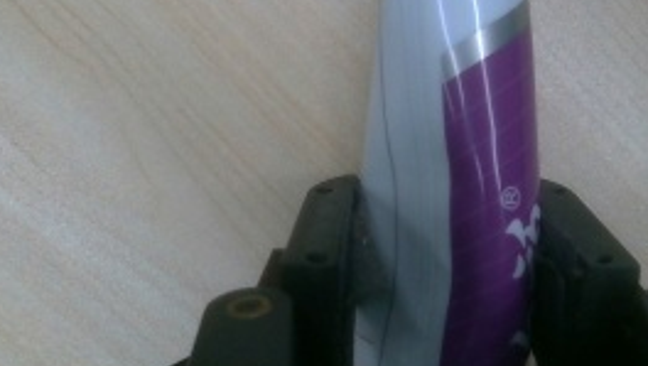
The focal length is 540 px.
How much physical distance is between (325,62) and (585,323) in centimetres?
7.3

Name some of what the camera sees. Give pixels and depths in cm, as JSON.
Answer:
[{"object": "toothpaste tube", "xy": [455, 133], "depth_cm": 7.4}]

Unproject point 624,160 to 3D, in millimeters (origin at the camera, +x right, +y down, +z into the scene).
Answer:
(65, -5, 109)

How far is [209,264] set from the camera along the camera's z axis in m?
0.122

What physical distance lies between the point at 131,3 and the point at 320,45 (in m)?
0.041

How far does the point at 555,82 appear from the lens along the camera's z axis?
110 mm

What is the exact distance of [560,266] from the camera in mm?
71

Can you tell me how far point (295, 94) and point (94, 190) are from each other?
0.049 metres

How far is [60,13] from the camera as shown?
0.121 m

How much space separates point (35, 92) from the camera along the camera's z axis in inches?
4.83

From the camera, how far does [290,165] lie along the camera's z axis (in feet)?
0.386

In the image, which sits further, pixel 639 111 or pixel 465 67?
pixel 639 111

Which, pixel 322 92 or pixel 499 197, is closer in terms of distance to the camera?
pixel 499 197

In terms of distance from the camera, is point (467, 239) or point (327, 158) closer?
point (467, 239)

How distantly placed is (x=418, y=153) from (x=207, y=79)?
0.059m

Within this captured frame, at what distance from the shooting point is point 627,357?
2.56 inches

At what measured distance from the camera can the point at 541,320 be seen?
2.98 inches

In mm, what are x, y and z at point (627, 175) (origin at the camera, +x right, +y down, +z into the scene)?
(66, -2, 109)
